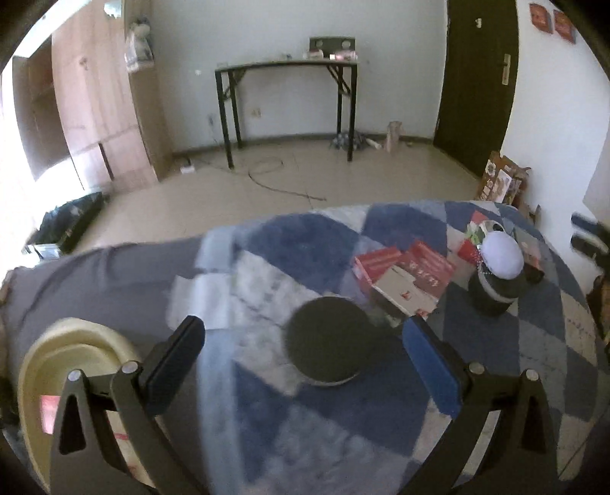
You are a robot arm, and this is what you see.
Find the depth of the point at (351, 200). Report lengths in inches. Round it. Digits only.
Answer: 51
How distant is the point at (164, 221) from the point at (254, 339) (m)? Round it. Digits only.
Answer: 1.23
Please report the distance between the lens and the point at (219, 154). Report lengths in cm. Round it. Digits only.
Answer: 176
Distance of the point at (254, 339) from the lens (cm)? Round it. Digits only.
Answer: 21
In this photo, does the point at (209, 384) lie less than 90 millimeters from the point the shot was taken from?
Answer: No.
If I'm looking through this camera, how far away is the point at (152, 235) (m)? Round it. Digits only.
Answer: 1.07
